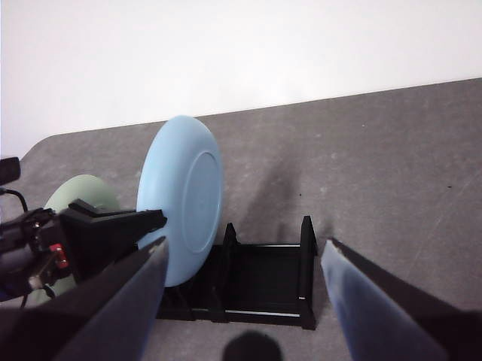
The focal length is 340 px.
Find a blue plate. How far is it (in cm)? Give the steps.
Location: (184, 199)
Edges: (169, 287), (189, 116)
Size in pixels = √((189 − 169)² + (287 − 116)²) = 172 px
Physical size ≈ 19.5 cm
Distance = focal length × physical size / size in pixels = 340 × 19.5 / 172 = 38.5 cm
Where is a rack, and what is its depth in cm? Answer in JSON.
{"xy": [263, 282], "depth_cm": 48.0}
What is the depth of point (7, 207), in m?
0.800
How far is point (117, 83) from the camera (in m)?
0.856
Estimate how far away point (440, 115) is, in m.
0.633
